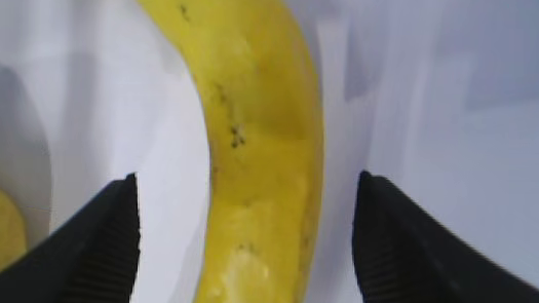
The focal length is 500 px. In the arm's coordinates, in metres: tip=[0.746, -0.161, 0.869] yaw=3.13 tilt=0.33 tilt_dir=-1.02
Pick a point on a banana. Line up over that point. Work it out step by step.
Banana: at (252, 155)
Where the gripper would land: (249, 198)
Error right in the image ≈ 0.001 m
Error up in the image ≈ 0.012 m
Image right, in the arm's axes = (cos(yaw), sin(yaw)) = (cos(3.13), sin(3.13)) = (-1.000, 0.012)
Image up, in the arm's axes = (-sin(yaw), cos(yaw)) = (-0.012, -1.000)
Move = error right · image right + error up · image up = 0.001 · (-1.000, 0.012) + 0.012 · (-0.012, -1.000) = (-0.001, -0.012) m
Goal = tip + move = (0.746, -0.161) + (-0.001, -0.012) = (0.745, -0.173) m
Length of the move = √((-0.001)² + (-0.012)²) = 0.012 m
Lined up before moving (within 0.02 m)? 0.012 < 0.02, so yes
